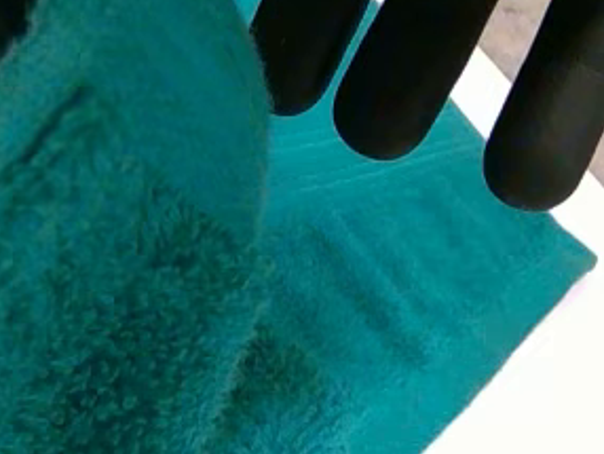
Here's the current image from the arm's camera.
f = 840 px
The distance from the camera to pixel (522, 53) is 56.9 cm.
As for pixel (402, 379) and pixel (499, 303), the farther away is pixel (499, 303).
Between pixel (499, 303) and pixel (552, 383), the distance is 3.4 cm.
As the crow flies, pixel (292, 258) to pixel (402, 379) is 4.4 cm.
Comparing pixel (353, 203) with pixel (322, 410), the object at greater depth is pixel (353, 203).
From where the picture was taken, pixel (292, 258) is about 22.5 cm away.
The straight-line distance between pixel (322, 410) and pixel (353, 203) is 9.2 cm.
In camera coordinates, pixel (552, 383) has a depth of 29.7 cm.
